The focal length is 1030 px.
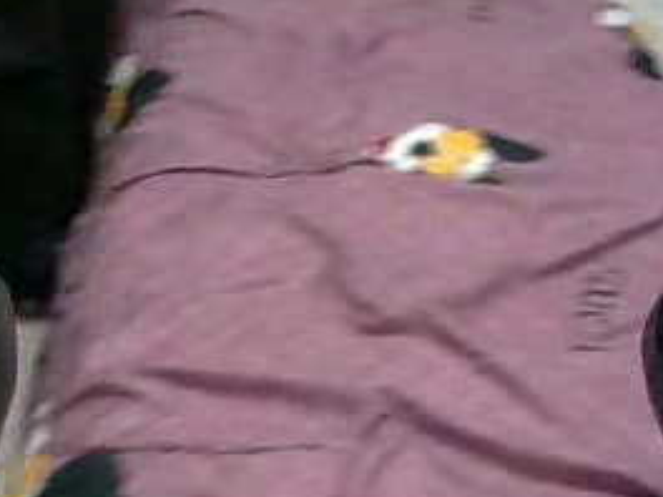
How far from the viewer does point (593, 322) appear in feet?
2.04

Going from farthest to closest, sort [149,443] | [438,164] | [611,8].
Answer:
[611,8] → [438,164] → [149,443]

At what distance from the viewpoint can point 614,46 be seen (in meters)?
0.92

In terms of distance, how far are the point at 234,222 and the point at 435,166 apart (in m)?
0.16

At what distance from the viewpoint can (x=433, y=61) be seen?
890 millimetres

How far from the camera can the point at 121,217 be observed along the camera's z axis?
0.71 metres

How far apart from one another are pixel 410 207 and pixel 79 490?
30.5 centimetres

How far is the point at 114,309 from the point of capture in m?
0.62

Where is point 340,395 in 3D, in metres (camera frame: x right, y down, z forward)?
(0.004, 0.079, 0.549)

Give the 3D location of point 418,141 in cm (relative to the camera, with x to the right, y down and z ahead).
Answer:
(6.4, -8.0, 78.0)

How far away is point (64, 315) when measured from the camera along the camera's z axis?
66.9 cm

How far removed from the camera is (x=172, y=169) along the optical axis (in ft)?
2.46

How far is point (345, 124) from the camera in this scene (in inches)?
31.56

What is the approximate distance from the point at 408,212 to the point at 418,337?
0.429ft

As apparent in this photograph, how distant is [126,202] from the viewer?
2.388 feet

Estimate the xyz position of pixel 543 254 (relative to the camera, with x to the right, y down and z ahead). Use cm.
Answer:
(13.7, 0.5, 67.2)

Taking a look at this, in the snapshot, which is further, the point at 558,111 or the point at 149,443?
the point at 558,111

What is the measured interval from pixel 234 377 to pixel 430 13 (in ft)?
1.70

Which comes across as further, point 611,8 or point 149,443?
point 611,8

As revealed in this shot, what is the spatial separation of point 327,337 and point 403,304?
54 mm

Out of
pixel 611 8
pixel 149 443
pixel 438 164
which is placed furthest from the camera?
pixel 611 8

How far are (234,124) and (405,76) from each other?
0.539 ft
